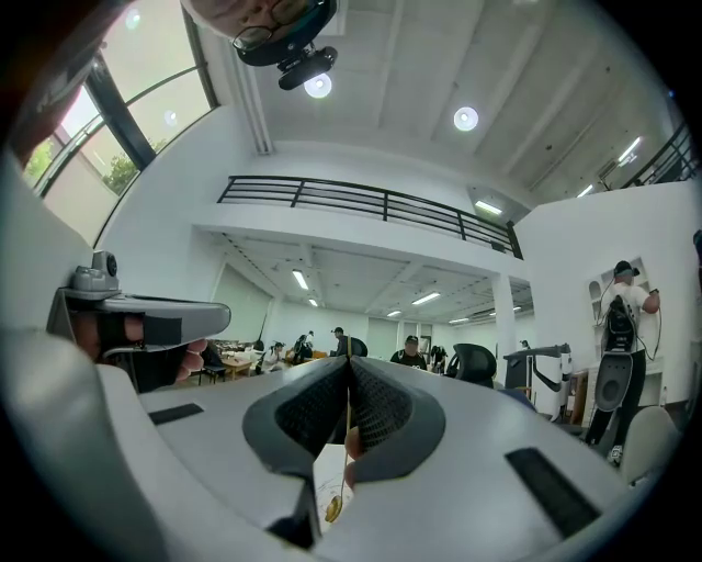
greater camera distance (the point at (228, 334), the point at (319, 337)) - the point at (319, 337)
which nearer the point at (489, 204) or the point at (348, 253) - the point at (348, 253)
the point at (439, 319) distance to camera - 5.90 metres
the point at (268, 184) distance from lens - 2.45 metres
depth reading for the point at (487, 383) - 0.55 metres
